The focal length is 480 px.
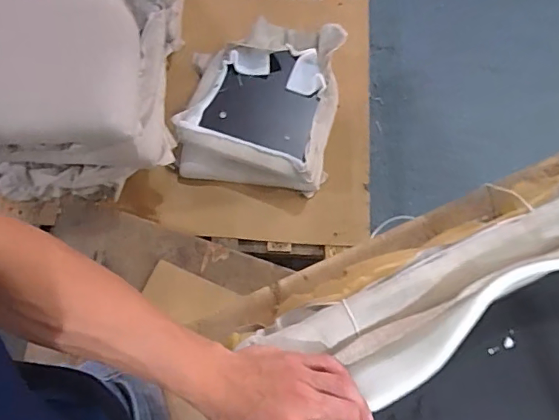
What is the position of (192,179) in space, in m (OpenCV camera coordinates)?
(-0.292, -0.112, 1.616)

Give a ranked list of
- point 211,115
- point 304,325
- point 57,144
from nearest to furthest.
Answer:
point 304,325, point 57,144, point 211,115

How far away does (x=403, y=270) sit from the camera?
0.54 meters

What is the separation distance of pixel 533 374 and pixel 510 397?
33 mm

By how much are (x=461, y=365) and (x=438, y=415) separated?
0.05 m

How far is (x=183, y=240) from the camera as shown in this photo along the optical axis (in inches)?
54.62

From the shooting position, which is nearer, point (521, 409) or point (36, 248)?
point (36, 248)

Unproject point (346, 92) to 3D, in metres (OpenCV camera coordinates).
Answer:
(0.240, -0.431, 1.713)

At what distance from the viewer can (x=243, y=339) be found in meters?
0.53

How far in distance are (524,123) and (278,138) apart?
114.8 centimetres

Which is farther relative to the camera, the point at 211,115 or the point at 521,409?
the point at 211,115

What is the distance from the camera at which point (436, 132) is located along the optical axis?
74.14 inches

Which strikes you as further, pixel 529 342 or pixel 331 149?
pixel 331 149

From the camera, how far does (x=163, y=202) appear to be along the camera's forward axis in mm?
1587

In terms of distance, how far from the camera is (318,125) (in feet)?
5.09

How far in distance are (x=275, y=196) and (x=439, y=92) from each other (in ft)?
2.81

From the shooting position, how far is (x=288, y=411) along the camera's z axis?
1.382 ft

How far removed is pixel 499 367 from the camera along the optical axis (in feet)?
1.67

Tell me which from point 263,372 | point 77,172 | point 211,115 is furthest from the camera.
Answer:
point 211,115

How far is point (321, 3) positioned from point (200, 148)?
0.80 meters

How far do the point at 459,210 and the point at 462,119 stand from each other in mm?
1472

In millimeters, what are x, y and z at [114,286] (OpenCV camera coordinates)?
(-141, 62, 419)

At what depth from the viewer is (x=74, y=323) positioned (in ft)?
1.28
